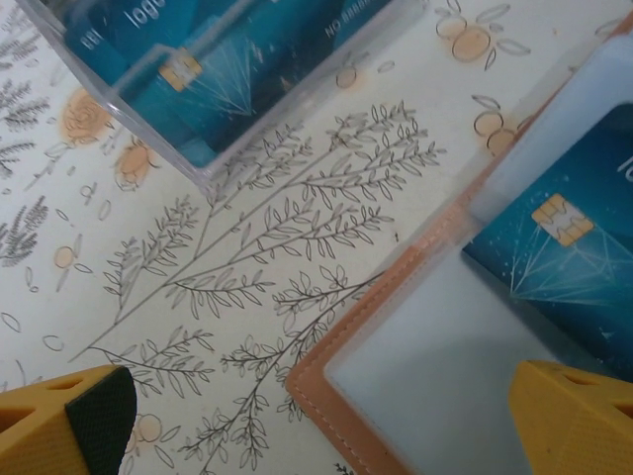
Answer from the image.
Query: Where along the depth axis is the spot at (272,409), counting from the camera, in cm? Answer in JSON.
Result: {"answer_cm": 12.5}
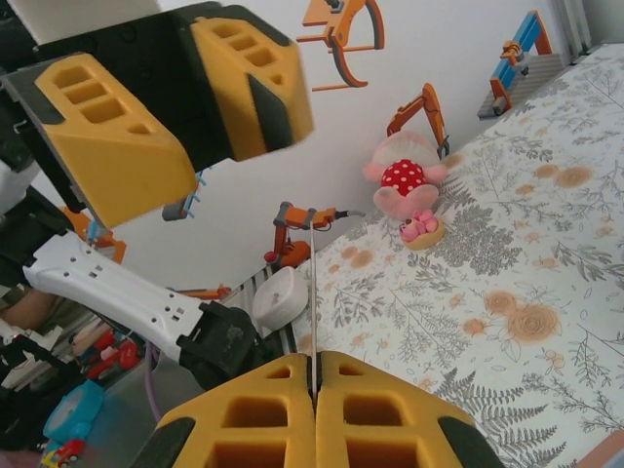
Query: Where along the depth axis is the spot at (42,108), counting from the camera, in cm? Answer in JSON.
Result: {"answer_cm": 11.0}
